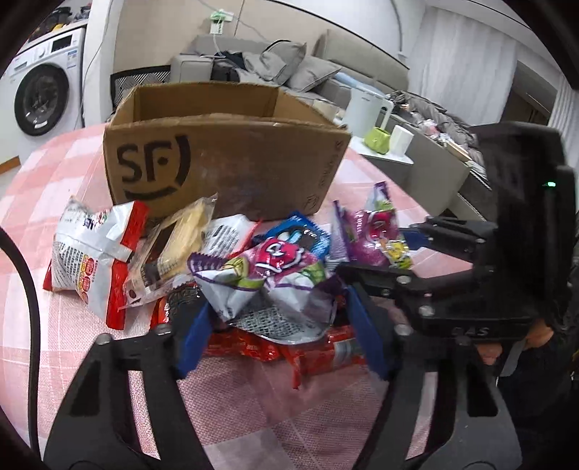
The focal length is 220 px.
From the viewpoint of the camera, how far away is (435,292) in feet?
0.321

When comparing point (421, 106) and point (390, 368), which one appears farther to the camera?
point (421, 106)

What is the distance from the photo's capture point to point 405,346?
0.211 ft

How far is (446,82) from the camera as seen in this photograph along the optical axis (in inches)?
89.89

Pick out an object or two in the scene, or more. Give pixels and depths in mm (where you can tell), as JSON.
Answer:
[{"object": "white-and-red bag", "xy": [91, 260]}, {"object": "crumpled purple snack bag", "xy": [271, 281]}, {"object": "blue bag", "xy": [300, 235]}, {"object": "biscuit pack", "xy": [173, 245], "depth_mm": 148}, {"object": "open cardboard box", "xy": [224, 163], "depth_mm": 195}, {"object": "kettle", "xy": [365, 108], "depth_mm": 1029}]

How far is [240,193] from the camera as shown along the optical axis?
0.232 metres

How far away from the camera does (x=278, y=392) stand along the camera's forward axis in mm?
136

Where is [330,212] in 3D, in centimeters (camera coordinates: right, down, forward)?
(7.2, -2.4, 34.0)

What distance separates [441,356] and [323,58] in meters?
2.900

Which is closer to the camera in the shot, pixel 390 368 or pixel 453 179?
pixel 390 368

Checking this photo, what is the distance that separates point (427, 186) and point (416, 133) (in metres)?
0.362

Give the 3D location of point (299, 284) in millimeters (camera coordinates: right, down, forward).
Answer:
(9, 31, 118)

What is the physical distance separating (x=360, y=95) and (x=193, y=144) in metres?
1.167

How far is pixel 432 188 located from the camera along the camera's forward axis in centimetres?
124.2

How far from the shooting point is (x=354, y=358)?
0.156 metres

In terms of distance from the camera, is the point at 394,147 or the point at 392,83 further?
the point at 392,83

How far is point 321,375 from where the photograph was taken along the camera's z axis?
0.503ft

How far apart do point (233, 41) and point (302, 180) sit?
2.313 metres
